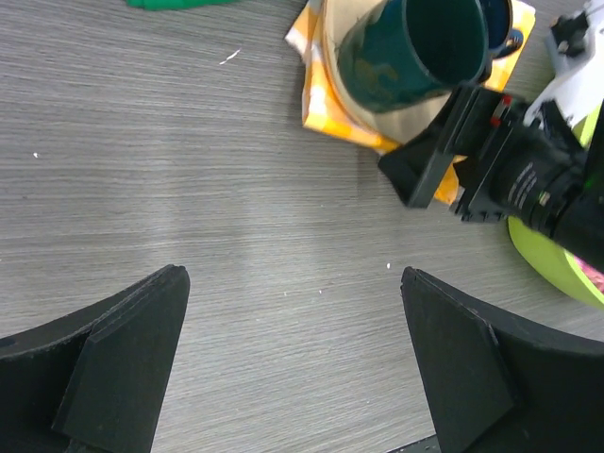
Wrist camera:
<question>If the gripper's lateral error is its position minus the dark green mug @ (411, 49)'s, with leftward positive in the camera view, is that error positive or negative?
Options: positive | negative</question>
<answer>positive</answer>
<question>If the robot turns its camera a little to the left, does the dark green mug move toward the middle of the view?
Options: no | yes</question>
<answer>no</answer>
